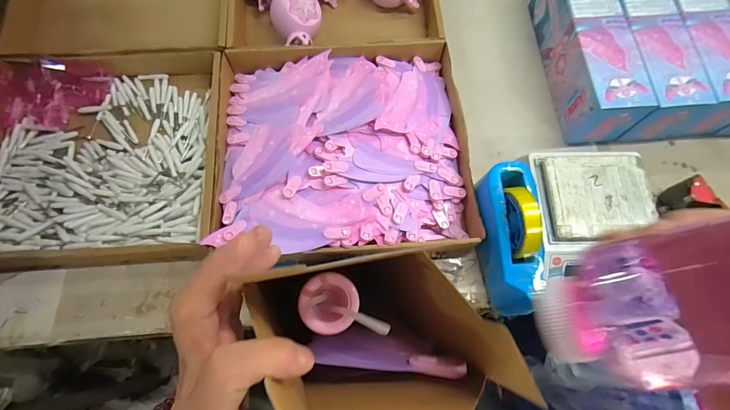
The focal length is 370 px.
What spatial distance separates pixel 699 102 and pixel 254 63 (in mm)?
696

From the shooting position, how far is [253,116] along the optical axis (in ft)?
1.999

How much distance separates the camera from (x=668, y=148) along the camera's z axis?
2.073 feet

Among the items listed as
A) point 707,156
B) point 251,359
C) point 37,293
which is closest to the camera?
point 251,359

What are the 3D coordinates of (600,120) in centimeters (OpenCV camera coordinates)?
(36.1, -12.9, 56.7)

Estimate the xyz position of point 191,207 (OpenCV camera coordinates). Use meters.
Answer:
(-0.265, 0.005, 0.566)

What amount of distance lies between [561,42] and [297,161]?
1.591 ft

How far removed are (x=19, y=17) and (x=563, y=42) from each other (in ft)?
3.122

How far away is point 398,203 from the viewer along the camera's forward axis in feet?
1.810

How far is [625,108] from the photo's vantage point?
0.547 metres

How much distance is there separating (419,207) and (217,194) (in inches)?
11.90

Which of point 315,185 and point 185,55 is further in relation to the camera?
point 185,55

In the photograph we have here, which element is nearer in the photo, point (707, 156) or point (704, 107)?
point (704, 107)

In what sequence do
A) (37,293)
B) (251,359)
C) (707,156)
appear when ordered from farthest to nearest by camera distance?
1. (707,156)
2. (37,293)
3. (251,359)

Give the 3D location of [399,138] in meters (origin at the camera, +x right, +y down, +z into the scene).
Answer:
(0.054, -0.105, 0.583)

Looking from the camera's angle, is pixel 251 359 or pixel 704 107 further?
pixel 704 107

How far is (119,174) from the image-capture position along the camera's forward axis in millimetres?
586

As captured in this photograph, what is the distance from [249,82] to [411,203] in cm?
35.9

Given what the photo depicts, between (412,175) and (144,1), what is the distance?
660 mm

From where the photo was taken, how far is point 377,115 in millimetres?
567

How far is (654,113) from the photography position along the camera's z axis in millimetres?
559

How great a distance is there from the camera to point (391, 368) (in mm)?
237

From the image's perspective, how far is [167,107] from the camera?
64.8 centimetres
